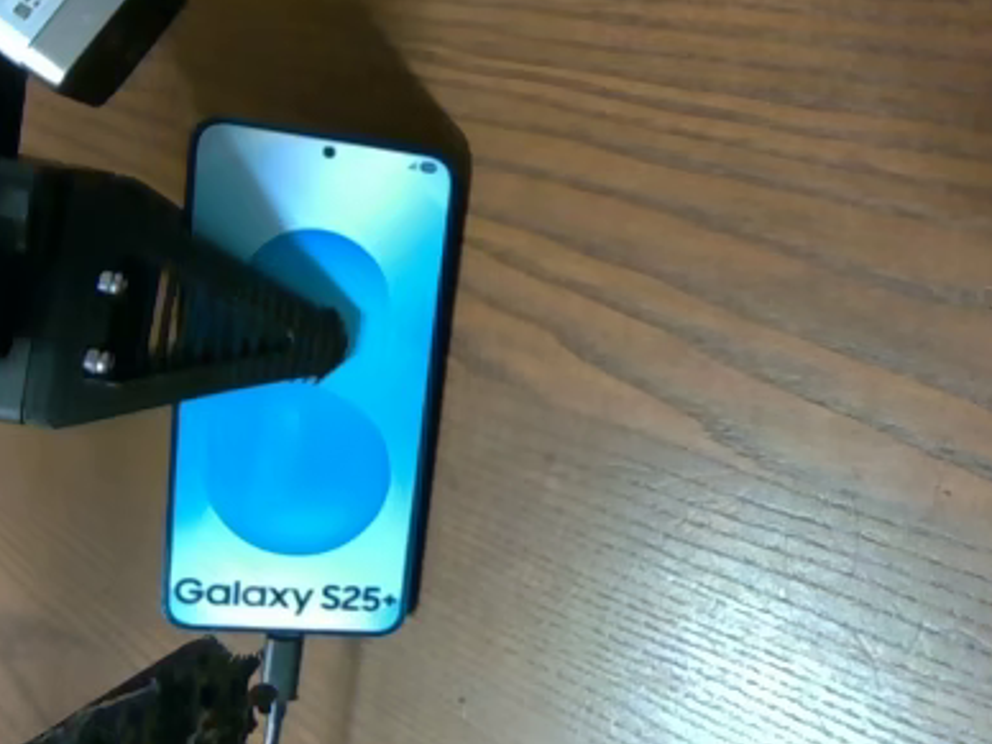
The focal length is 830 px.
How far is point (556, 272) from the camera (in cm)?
23.9
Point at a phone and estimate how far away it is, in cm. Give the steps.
Location: (302, 453)
Endpoints: (294, 631), (331, 139)
Apparent size = sqrt((331 - 294)^2 + (631 - 139)^2) = 493 px
Physical size ≈ 15.2 cm
Distance from the camera = focal length * physical size / apparent size = 830 * 15.2 / 493 = 25.6 cm
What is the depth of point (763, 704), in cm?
22.0
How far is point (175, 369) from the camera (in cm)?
22.5
